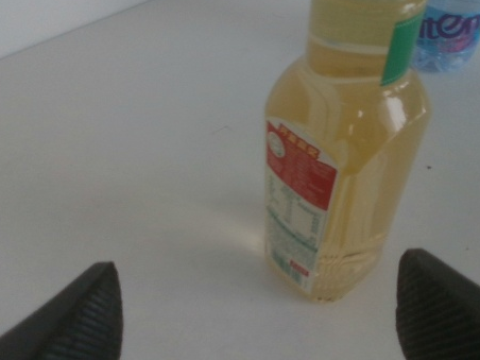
For the next grasp on the bottle at (347,110), shift left or shift right?
Horizontally, the bottle at (347,110) is offset from the gripper to the right.
How far in the gripper's pointing direction does the bottle at (347,110) lie beyond the fingertips?
Depth-wise, along the approach, the bottle at (347,110) lies in front of the fingers by 7.9 cm.
